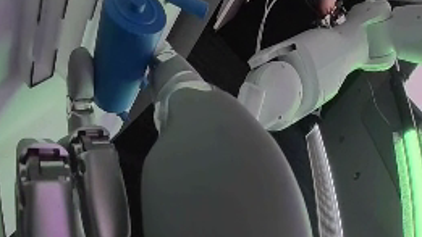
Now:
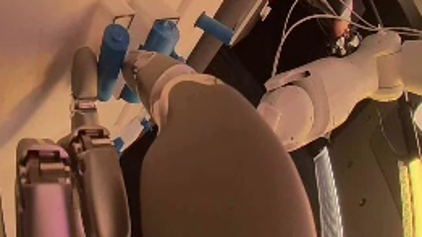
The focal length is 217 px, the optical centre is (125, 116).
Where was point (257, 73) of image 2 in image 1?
[242, 52]
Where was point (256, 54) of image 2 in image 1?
[241, 35]
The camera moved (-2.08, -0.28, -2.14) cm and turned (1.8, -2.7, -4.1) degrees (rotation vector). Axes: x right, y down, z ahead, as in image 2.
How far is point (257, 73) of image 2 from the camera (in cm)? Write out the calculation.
Match in image 1: (242, 52)
Lens distortion: too large to triangulate
Estimated depth ≈ 231.4 cm
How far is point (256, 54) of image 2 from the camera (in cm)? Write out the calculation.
Match in image 1: (241, 35)
Lens distortion: too large to triangulate
Estimated depth ≈ 228.3 cm
